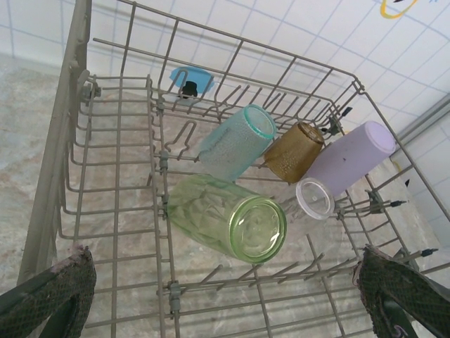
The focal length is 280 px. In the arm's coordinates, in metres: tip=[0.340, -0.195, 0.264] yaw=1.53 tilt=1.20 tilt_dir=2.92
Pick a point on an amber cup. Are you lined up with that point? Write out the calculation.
Amber cup: at (294, 152)
Going straight down, the gripper lands: below the picture
Offset right in the picture ~ 0.182 m
Offset up in the picture ~ 0.251 m
Picture right, in the arm's axes = (cos(yaw), sin(yaw)) = (cos(1.53), sin(1.53)) = (0.041, 0.999)
Picture up, in the arm's axes = (-sin(yaw), cos(yaw)) = (-0.999, 0.041)
Move = offset right * picture right + offset up * picture up = 0.182 * (0.041, 0.999) + 0.251 * (-0.999, 0.041) = (-0.243, 0.192) m
New position = tip + move = (0.340, -0.195) + (-0.243, 0.192) = (0.097, -0.003) m
Length of the move = sqrt((-0.243)**2 + 0.192**2) = 0.310 m
Lined up (within 0.02 m)? 0.310 >= 0.02, so no
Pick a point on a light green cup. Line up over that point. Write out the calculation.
Light green cup: at (228, 220)
Going straight down, the gripper lands: below the picture
Offset right in the picture ~ 0.051 m
Offset up in the picture ~ 0.085 m
Picture right, in the arm's axes = (cos(yaw), sin(yaw)) = (cos(1.53), sin(1.53)) = (0.041, 0.999)
Picture up, in the arm's axes = (-sin(yaw), cos(yaw)) = (-0.999, 0.041)
Move = offset right * picture right + offset up * picture up = 0.051 * (0.041, 0.999) + 0.085 * (-0.999, 0.041) = (-0.083, 0.054) m
New position = tip + move = (0.340, -0.195) + (-0.083, 0.054) = (0.257, -0.141) m
Length of the move = sqrt((-0.083)**2 + 0.054**2) = 0.099 m
Lined up before moving (within 0.02 m)? 0.099 >= 0.02, so no
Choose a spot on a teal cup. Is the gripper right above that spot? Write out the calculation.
Teal cup: at (235, 144)
Going straight down, the gripper lands: below the picture
Offset right in the picture ~ 0.078 m
Offset up in the picture ~ 0.220 m
Picture right, in the arm's axes = (cos(yaw), sin(yaw)) = (cos(1.53), sin(1.53)) = (0.041, 0.999)
Picture up, in the arm's axes = (-sin(yaw), cos(yaw)) = (-0.999, 0.041)
Move = offset right * picture right + offset up * picture up = 0.078 * (0.041, 0.999) + 0.220 * (-0.999, 0.041) = (-0.217, 0.087) m
New position = tip + move = (0.340, -0.195) + (-0.217, 0.087) = (0.123, -0.108) m
Length of the move = sqrt((-0.217)**2 + 0.087**2) = 0.234 m
Lined up (within 0.02 m)? 0.234 >= 0.02, so no
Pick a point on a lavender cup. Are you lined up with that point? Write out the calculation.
Lavender cup: at (348, 158)
Going straight down, the gripper lands: below the picture
Offset right in the picture ~ 0.268 m
Offset up in the picture ~ 0.251 m
Picture right, in the arm's axes = (cos(yaw), sin(yaw)) = (cos(1.53), sin(1.53)) = (0.041, 0.999)
Picture up, in the arm's axes = (-sin(yaw), cos(yaw)) = (-0.999, 0.041)
Move = offset right * picture right + offset up * picture up = 0.268 * (0.041, 0.999) + 0.251 * (-0.999, 0.041) = (-0.240, 0.278) m
New position = tip + move = (0.340, -0.195) + (-0.240, 0.278) = (0.100, 0.083) m
Length of the move = sqrt((-0.240)**2 + 0.278**2) = 0.367 m
Lined up (within 0.02 m)? 0.367 >= 0.02, so no
